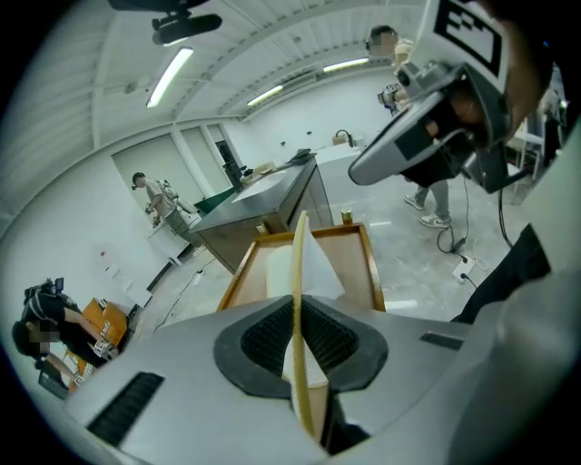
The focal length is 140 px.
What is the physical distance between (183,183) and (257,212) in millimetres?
3448

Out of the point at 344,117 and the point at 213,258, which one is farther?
the point at 344,117

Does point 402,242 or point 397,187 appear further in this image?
point 397,187

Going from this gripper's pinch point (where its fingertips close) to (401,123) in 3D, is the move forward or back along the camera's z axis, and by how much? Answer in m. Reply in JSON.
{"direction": "back", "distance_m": 0.042}

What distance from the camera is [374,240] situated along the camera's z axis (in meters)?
1.077

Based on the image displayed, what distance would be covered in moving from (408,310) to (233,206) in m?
1.059

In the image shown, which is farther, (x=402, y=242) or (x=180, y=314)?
(x=180, y=314)

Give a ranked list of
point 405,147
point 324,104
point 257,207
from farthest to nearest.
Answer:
1. point 324,104
2. point 257,207
3. point 405,147

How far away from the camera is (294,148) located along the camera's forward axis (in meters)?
4.522

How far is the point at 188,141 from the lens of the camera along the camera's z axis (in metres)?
2.606

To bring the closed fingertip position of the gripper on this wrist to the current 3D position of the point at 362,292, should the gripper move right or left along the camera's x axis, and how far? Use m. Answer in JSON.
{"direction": "right", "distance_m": 0.098}

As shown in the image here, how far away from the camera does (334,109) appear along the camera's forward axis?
3393 mm

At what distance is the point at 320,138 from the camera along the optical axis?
13.450ft

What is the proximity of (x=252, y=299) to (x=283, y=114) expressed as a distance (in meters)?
5.398

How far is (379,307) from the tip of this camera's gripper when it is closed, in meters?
0.125

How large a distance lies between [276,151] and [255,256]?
5363 mm

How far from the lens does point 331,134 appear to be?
3941 millimetres

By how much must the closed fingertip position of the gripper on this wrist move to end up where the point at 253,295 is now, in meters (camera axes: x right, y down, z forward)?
(-0.088, 0.077, 0.144)

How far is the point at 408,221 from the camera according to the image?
3.535 feet

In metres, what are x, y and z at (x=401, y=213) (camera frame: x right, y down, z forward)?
(1.093, -0.169, 1.181)

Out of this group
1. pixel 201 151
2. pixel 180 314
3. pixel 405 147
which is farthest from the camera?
pixel 201 151

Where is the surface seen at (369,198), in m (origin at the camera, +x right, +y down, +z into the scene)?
(0.950, -0.407, 1.591)

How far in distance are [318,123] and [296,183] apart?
4768mm

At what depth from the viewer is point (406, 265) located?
0.795 m

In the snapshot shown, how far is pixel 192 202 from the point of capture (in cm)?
278.0

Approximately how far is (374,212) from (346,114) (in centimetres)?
411.2

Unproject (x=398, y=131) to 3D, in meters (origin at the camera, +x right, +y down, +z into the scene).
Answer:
(0.075, -0.071, 0.071)
